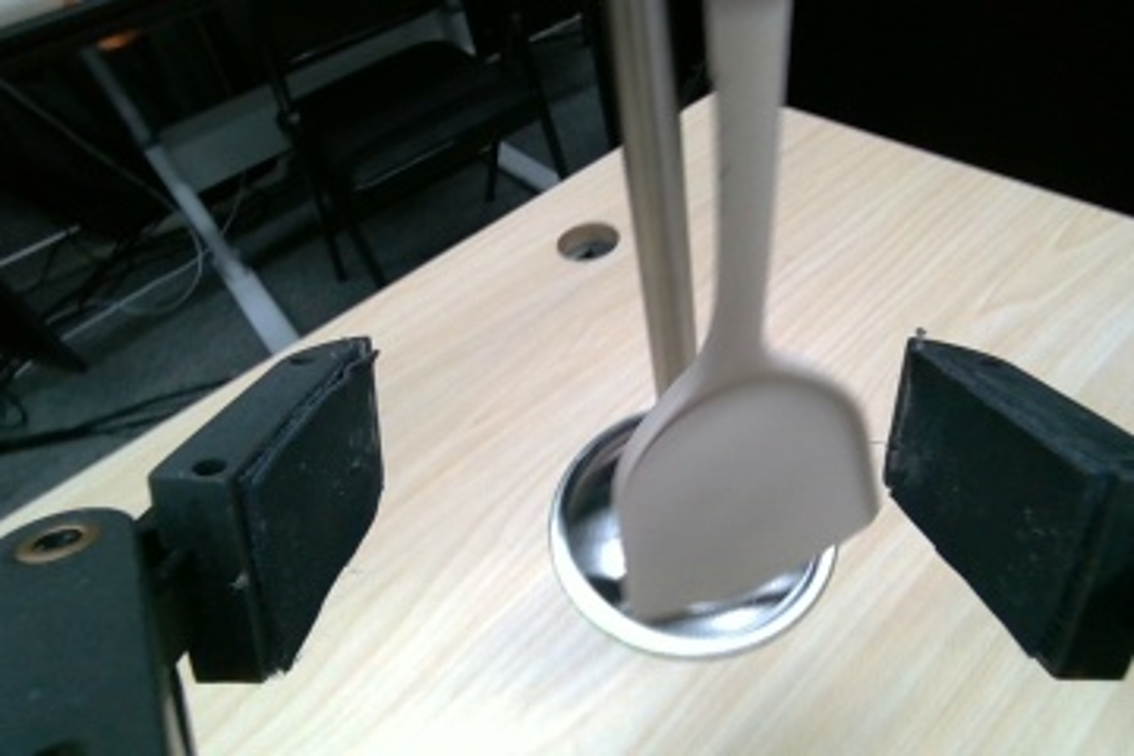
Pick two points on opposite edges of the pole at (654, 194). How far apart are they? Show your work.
Actual span ≈ 1.8 cm
Edges: (627, 197), (683, 191)
Span in pixels = √((683 - 627)² + (197 - 191)²) = 56 px
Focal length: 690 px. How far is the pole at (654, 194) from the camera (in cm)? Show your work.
Distance = focal length × actual span / span in pixels = 690 × 1.8 / 56 = 22.2 cm
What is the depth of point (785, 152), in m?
0.581
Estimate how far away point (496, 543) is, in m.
0.372
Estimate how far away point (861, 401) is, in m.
0.394
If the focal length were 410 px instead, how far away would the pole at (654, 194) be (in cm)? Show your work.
Distance = focal length × actual span / span in pixels = 410 × 1.8 / 56 = 13.2 cm
